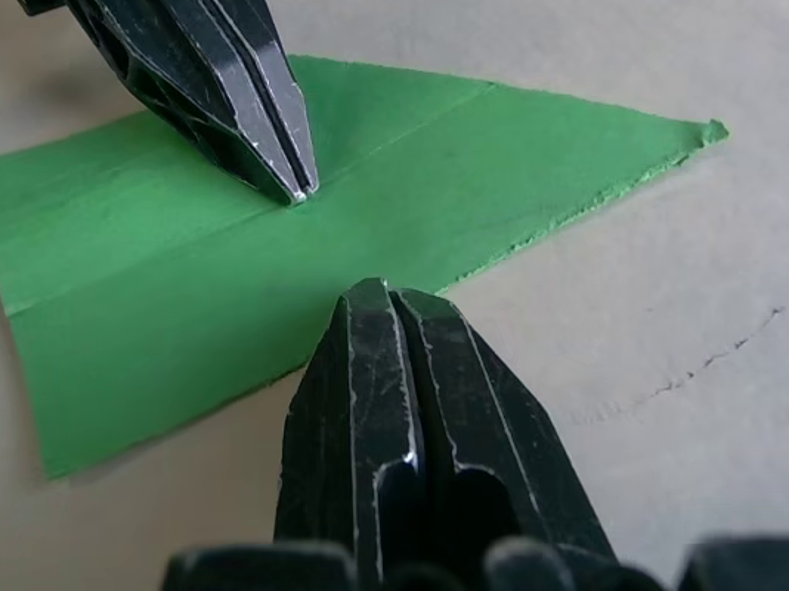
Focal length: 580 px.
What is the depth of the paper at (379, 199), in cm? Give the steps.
Real size ≈ 13.5 cm
Edge pixels: (11, 322), (639, 113)
Apparent size = √((639 − 11)² + (322 − 113)²) = 662 px
Depth = focal length × real size ÷ apparent size = 580 × 13.5 ÷ 662 = 11.8 cm
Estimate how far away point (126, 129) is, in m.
0.130
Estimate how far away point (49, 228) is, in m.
0.117
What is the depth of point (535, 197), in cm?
11.7
